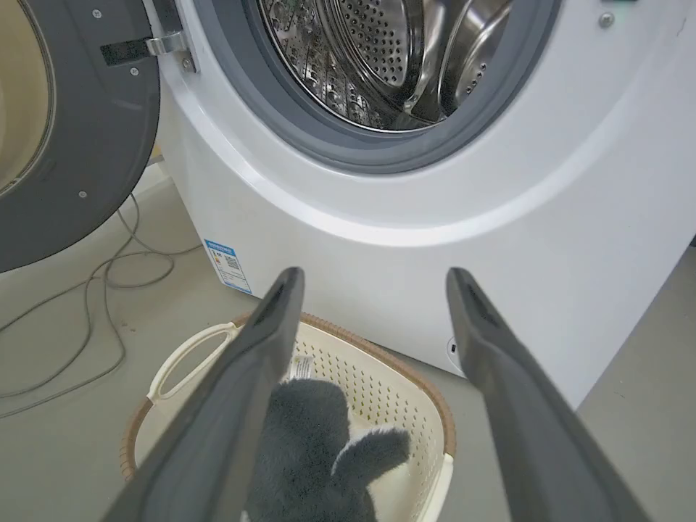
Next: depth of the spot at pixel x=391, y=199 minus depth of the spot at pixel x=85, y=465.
around -10.9 centimeters
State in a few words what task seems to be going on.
Doing laundry
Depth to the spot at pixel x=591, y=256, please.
around 29.5 centimeters
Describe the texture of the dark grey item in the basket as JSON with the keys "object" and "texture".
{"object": "dark grey item in the basket", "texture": "fluffy"}
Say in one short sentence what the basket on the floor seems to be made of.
The basket seems to be made of plastic.
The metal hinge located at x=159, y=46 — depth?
around 38.1 centimeters
